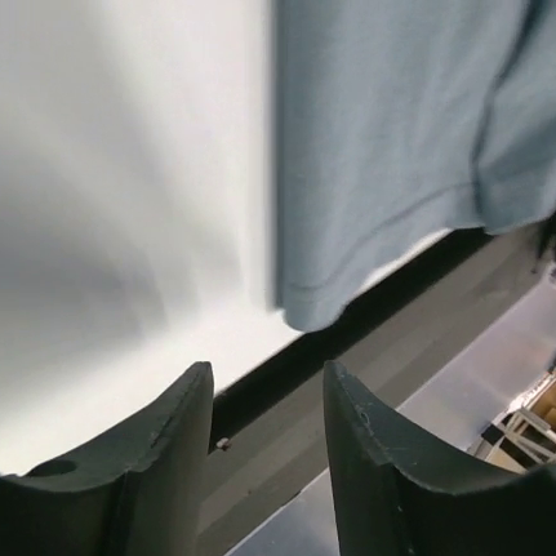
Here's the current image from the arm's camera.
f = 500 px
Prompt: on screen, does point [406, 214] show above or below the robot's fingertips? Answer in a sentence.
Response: In the picture, point [406, 214] is above the robot's fingertips.

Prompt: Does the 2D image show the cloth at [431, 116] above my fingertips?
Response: Yes.

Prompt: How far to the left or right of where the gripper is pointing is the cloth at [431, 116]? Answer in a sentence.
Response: I need to move sideways to line up with the cloth at [431, 116], and the move is 0.063 meters right.

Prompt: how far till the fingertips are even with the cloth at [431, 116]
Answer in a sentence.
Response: Depth-wise, along the approach, the cloth at [431, 116] lies in front of the fingers by 0.092 meters.

